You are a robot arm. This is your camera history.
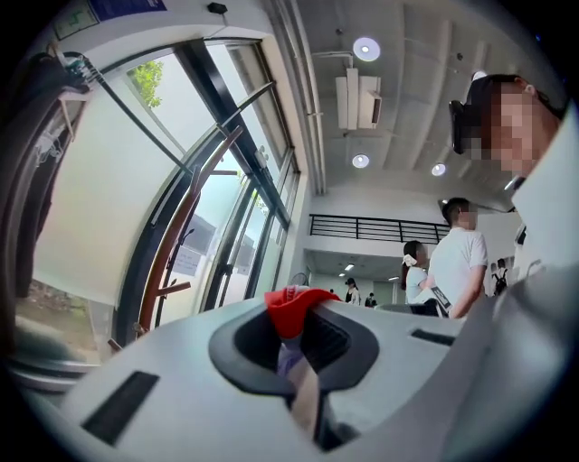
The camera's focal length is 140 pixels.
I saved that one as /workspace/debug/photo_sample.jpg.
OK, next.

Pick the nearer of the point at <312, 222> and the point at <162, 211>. The point at <162, 211>
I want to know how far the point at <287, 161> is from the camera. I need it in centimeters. 327 centimeters
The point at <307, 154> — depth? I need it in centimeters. 377 centimeters
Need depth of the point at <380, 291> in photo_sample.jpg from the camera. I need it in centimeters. 562 centimeters
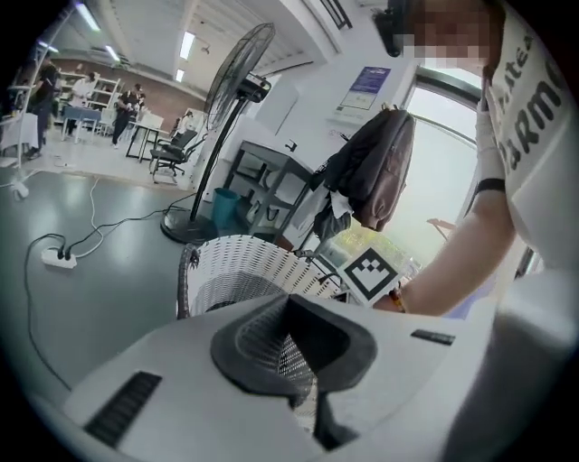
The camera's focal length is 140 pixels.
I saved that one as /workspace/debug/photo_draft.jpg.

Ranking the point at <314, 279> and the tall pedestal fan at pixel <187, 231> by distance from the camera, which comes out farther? The tall pedestal fan at pixel <187, 231>
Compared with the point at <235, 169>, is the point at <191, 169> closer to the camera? Nope
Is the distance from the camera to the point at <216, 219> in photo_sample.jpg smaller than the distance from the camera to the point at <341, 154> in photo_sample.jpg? Yep
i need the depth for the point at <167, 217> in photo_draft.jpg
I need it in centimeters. 74 centimeters
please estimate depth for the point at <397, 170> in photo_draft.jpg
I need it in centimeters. 52 centimeters
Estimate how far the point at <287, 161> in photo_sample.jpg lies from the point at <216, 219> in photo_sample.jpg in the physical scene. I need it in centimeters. 260 centimeters
